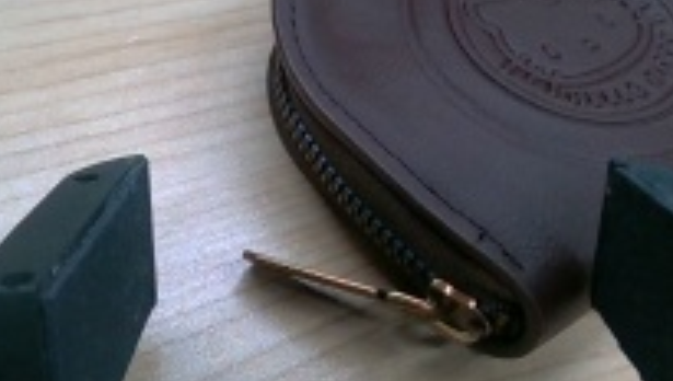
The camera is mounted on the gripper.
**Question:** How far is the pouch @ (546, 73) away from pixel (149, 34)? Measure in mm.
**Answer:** 81

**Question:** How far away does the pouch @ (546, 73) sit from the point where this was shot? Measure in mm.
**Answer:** 128

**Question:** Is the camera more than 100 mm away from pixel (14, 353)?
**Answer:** nope

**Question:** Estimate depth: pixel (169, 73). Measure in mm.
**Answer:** 144

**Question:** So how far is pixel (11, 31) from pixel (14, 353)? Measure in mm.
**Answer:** 98

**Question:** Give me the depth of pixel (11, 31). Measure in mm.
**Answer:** 141

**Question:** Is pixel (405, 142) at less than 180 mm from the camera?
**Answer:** yep

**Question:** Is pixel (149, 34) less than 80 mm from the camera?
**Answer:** nope

